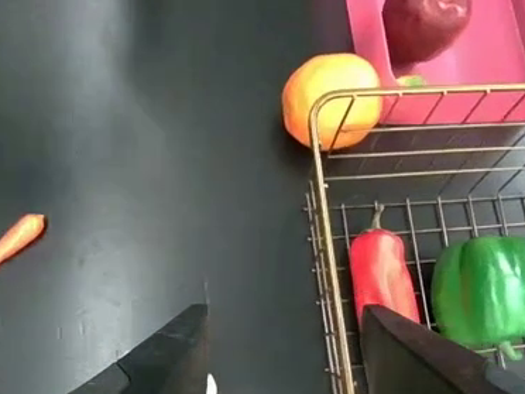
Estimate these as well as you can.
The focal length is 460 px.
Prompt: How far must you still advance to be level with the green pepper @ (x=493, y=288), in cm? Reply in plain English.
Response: Estimated 17.9 centimeters.

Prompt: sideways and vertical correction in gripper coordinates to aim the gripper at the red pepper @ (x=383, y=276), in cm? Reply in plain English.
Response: Go 8.4 centimeters right and 7.9 centimeters down.

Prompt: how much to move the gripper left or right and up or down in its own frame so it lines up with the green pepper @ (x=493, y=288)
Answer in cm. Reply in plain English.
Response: Shift 14.8 centimeters right and 7.4 centimeters down.

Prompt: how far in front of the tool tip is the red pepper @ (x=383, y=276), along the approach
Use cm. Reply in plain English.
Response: Approx. 21.2 centimeters.

